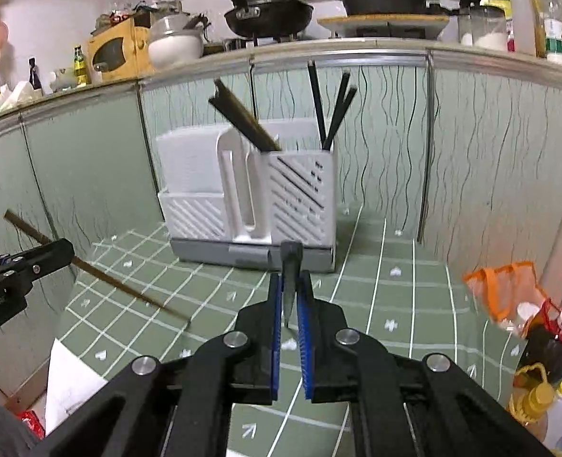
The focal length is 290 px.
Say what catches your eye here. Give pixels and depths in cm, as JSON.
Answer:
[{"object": "black chopstick", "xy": [317, 102], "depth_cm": 26.5}]

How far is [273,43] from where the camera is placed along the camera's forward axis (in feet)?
3.205

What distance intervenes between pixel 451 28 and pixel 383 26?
38.5cm

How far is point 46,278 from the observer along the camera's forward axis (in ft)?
2.077

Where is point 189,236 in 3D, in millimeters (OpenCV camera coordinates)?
(-129, 13, 404)

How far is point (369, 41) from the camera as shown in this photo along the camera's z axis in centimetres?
54.4

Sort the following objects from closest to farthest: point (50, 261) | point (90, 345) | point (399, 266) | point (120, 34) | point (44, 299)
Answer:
point (50, 261), point (90, 345), point (399, 266), point (44, 299), point (120, 34)

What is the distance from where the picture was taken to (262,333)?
0.287ft

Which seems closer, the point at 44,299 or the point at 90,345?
the point at 90,345

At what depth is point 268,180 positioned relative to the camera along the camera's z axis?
33.2 centimetres

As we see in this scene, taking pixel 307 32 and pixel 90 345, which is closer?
pixel 90 345

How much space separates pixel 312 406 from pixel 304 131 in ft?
1.048

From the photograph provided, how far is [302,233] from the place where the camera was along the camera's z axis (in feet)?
1.189

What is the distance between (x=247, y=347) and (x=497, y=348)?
332 mm

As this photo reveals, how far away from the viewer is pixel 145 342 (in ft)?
0.957

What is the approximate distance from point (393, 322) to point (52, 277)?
86.6cm

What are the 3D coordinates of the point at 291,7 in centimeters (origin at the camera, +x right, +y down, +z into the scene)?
(3.3, -72.0, 76.4)

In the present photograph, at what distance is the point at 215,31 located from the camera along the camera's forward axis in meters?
1.200
